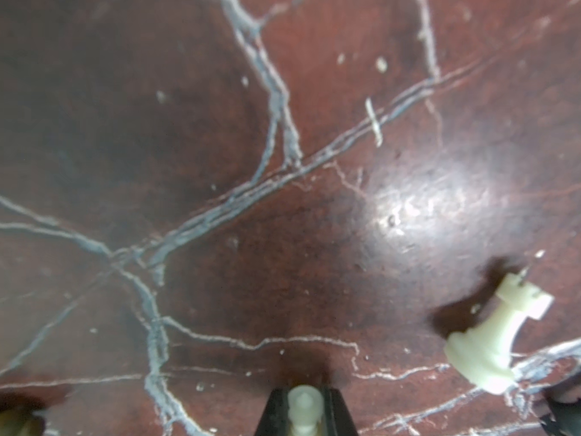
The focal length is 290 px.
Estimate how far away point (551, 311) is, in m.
0.09
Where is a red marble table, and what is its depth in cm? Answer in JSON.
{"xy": [160, 115], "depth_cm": 5.9}
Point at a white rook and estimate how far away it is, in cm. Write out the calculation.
Pixel: (493, 338)
Edge pixels: (464, 377), (544, 291)
Size in pixels = √((544 − 464)² + (377 − 291)²) = 117 px
Actual size ≈ 2.9 cm
Distance = focal length × actual size / size in pixels = 290 × 2.9 / 117 = 7.2 cm
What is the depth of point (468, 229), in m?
0.07
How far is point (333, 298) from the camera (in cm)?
8.2
